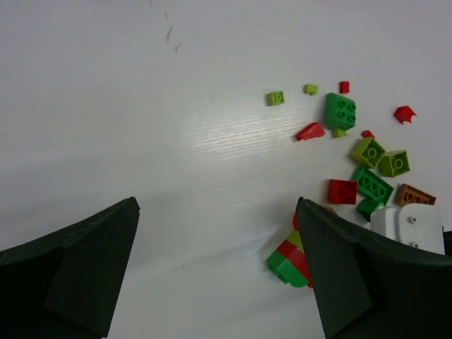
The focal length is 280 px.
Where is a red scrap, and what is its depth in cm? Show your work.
Pixel: (314, 130)
Opposite edges: (296, 134), (323, 128)
Apparent size = √((323 − 296)² + (134 − 128)²) = 28 px
Physical size ≈ 3.6 cm
Depth = focal length × physical size ÷ apparent size = 280 × 3.6 ÷ 28 = 36.0 cm
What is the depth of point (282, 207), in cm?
36.7
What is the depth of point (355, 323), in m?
0.082
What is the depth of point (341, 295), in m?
0.092
